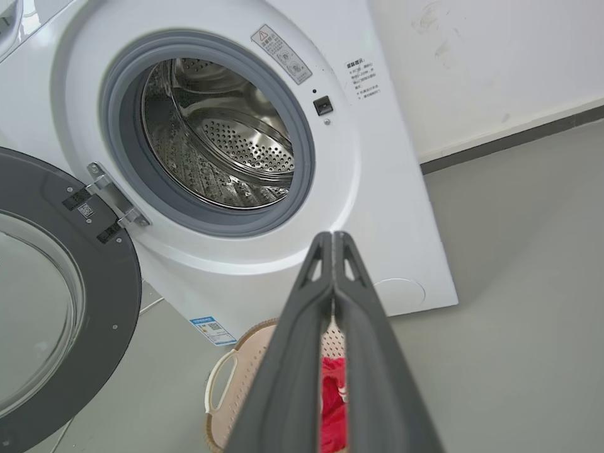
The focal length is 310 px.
Operator: Tell me which of the point at (x=528, y=312) and the point at (x=205, y=373) is more distant from the lens.
Robot: point at (x=205, y=373)
Operator: What is the distance between the point at (x=184, y=263) and the point at (x=528, y=312), measured point to point (inches)? Leave out the unit.
Robot: 26.6
Operator: Say which is nearer to the lens: the point at (x=445, y=382) or the point at (x=184, y=263).
Robot: point at (x=445, y=382)
Operator: Give me the depth of the point at (x=56, y=378). I need it in inches. Leave out the unit.
Robot: 20.2
Operator: Please report the distance between the lens and the point at (x=83, y=334). I need it in inches. Leave out the unit.
Robot: 21.0
